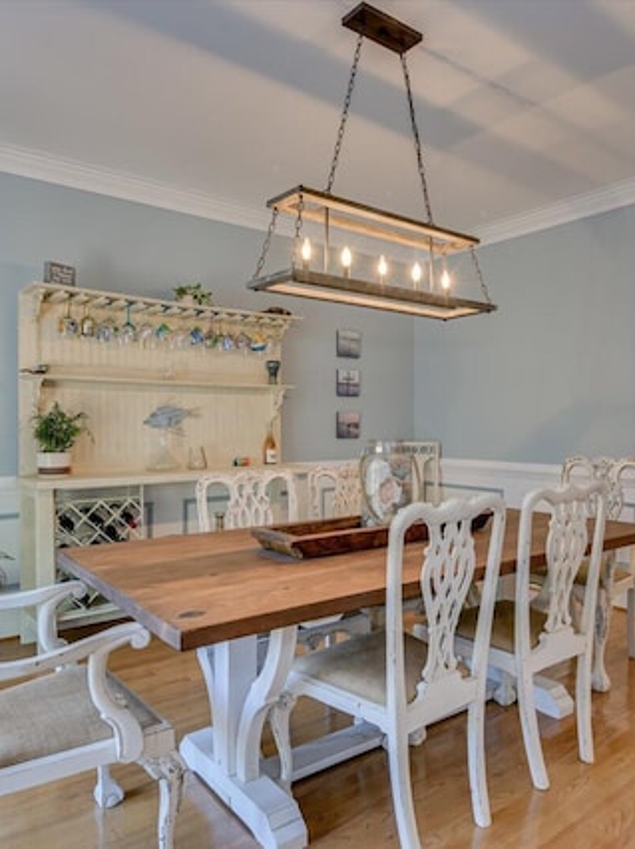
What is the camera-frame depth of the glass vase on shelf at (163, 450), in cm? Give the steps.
Edge pixels: (165, 429), (165, 471)
True size across the view ≈ 24.7 cm
Size in pixels = 471 - 429 = 42 px
Focal length ≈ 630 px
Distance from the camera = focal length × true size / size in pixels = 630 × 24.7 / 42 = 370.5 cm
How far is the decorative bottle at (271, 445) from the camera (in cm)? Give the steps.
Edge pixels: (271, 425), (270, 465)
True size across the view ≈ 26.8 cm
Size in pixels = √((271 - 270)² + (465 - 425)²) = 40 px
Distance from the camera = focal length × true size / size in pixels = 630 × 26.8 / 40 = 422.1 cm
